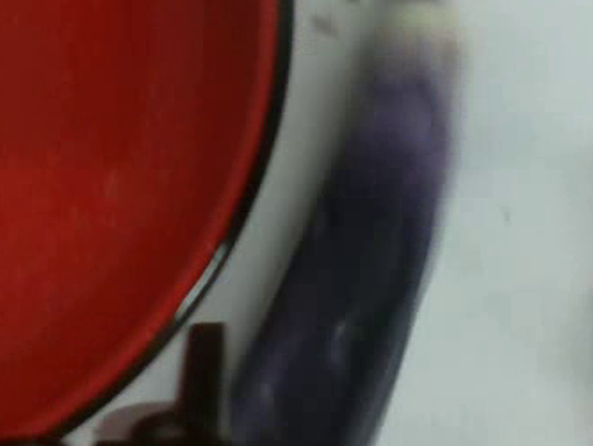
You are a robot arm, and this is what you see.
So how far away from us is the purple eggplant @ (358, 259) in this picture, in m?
0.285m
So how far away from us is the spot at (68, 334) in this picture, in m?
0.285m
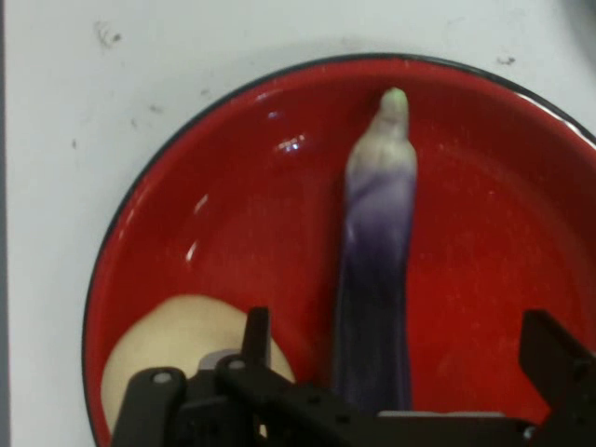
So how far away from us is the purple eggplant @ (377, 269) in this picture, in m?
0.246m
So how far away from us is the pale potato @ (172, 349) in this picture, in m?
0.233m
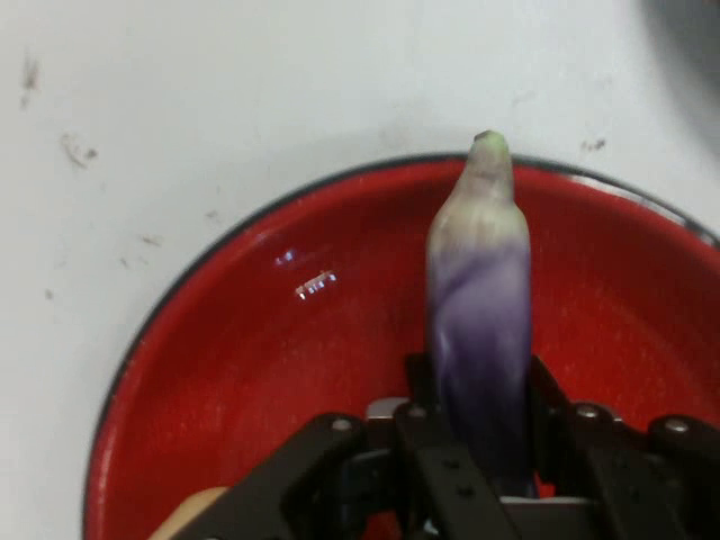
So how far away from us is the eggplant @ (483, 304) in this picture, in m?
0.167m
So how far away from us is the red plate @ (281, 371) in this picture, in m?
0.255m
